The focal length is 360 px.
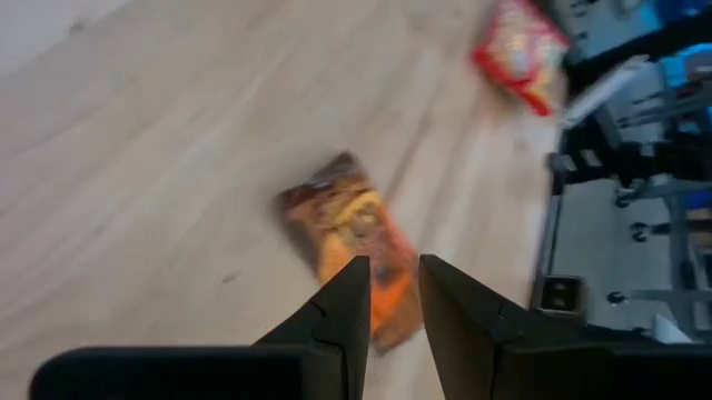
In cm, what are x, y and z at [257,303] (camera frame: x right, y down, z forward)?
(-5.5, 5.4, 19.5)

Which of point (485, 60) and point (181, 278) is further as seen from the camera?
point (485, 60)

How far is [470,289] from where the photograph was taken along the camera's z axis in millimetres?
79

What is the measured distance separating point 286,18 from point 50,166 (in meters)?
0.163

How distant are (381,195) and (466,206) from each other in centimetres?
11.4

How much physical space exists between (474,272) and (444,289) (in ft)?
0.888

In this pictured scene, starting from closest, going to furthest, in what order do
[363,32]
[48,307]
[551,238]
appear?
1. [48,307]
2. [363,32]
3. [551,238]

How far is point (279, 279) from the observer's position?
20.5 cm

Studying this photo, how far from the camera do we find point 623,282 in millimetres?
3294

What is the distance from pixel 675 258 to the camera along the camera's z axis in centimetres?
336.7

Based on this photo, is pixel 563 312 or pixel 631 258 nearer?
pixel 563 312

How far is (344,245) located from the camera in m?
0.222

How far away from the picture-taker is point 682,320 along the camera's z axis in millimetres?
2961

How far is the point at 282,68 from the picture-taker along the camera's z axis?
231mm

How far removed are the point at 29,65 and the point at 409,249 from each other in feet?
0.714

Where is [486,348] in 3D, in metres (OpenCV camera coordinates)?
(0.022, 0.025, 0.062)

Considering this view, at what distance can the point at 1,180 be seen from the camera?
137 millimetres
